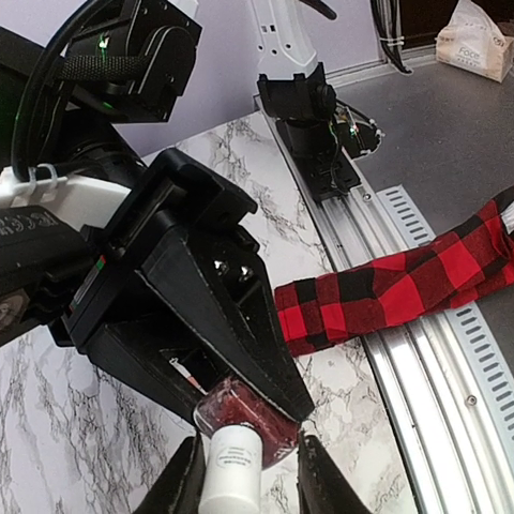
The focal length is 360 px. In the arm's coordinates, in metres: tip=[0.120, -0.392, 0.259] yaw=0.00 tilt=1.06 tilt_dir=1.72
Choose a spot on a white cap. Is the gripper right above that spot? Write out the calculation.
White cap: pixel (235, 459)
Spot straight below the gripper: (251, 452)
Gap right in the image: about -0.002 m
Gap up in the image: about -0.002 m
Image right, in the arm's axes = (cos(yaw), sin(yaw)) = (cos(0.00), sin(0.00)) = (1.000, 0.000)
Image up, in the arm's axes = (-sin(yaw), cos(yaw)) = (0.000, 1.000)
Move = gap right * image right + gap up * image up = -0.002 * (1.000, 0.000) + (-0.002) * (0.000, 1.000) = (-0.002, -0.002) m
Target = tip + move = (0.120, -0.392) + (-0.002, -0.002) = (0.118, -0.394) m
Distance to move = sqrt((-0.002)^2 + (-0.002)^2) = 0.003 m
Lined up (within 0.02 m)? 0.003 < 0.02, so yes
